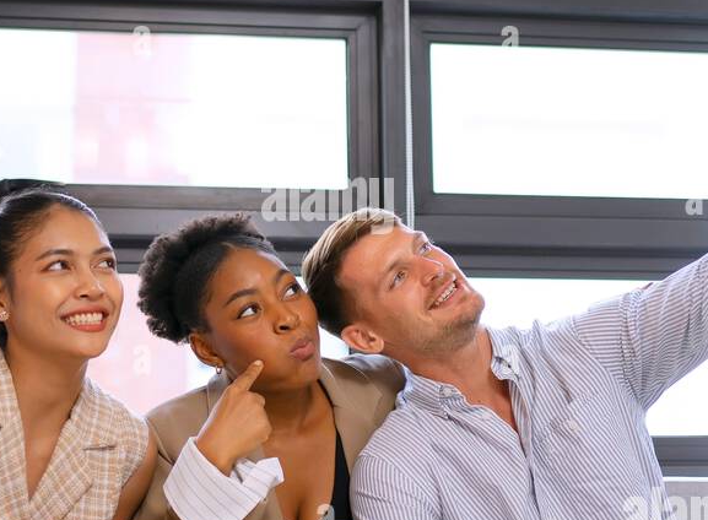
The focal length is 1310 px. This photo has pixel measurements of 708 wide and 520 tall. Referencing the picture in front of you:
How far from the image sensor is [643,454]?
203cm

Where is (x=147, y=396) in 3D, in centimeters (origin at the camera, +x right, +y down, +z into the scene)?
(-46, 30, 289)

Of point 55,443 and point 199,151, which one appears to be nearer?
point 55,443

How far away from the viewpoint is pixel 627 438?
2.00m

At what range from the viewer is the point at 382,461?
74.2 inches

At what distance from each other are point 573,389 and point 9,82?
152 centimetres

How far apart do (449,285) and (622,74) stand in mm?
1281

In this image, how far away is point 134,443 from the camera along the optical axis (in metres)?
1.90

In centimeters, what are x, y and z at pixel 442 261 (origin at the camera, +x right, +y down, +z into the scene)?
(14, 0, 210)

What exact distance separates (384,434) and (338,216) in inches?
38.8

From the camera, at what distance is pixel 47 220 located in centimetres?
188

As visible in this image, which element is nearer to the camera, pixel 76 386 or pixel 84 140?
pixel 76 386

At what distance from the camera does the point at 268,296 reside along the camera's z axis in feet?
6.62

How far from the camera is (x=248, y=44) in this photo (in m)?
3.00

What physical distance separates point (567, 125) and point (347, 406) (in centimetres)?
123

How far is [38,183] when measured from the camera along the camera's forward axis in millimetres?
2807

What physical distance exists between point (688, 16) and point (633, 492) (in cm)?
151

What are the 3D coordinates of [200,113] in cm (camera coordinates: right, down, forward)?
(-35, -33, 294)

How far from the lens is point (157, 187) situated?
2.84 metres

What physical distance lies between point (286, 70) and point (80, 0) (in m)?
0.49

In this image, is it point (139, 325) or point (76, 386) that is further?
point (139, 325)
